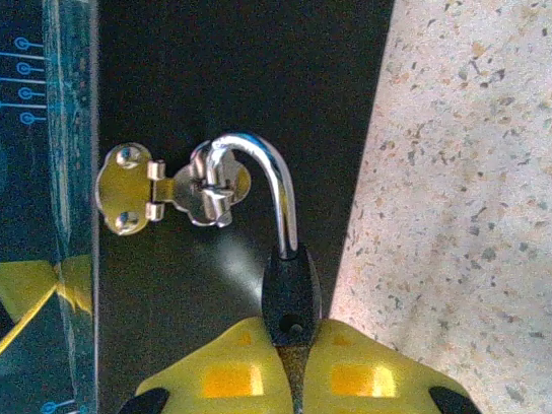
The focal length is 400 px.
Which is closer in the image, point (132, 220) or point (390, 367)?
point (390, 367)

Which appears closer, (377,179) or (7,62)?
(377,179)

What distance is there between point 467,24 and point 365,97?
3.5 cm

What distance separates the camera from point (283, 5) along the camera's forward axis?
0.319 ft

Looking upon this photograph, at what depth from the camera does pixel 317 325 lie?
0.275ft

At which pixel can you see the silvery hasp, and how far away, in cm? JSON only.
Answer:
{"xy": [160, 192], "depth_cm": 9.6}

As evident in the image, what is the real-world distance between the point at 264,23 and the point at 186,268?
67 millimetres

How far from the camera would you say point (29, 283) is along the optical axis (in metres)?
0.231

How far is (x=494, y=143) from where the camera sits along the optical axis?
97 millimetres

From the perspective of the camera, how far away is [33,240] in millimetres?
602

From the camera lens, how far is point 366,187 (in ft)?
0.448

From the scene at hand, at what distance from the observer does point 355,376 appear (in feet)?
0.236

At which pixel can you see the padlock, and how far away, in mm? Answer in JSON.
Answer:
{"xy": [289, 297], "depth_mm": 85}

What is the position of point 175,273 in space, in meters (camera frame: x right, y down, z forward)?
(-0.027, 0.018, 0.108)

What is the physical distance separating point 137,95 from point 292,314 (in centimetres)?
5.8

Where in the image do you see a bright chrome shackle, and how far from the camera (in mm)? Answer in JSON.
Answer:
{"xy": [282, 188], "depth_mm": 85}

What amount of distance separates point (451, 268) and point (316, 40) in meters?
0.074

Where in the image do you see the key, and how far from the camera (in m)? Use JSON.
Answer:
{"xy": [293, 381], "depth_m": 0.068}

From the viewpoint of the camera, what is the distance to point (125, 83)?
8.5cm

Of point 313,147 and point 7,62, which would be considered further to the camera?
point 7,62

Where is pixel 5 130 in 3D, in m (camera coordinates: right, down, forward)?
(-0.390, -0.111, 0.581)
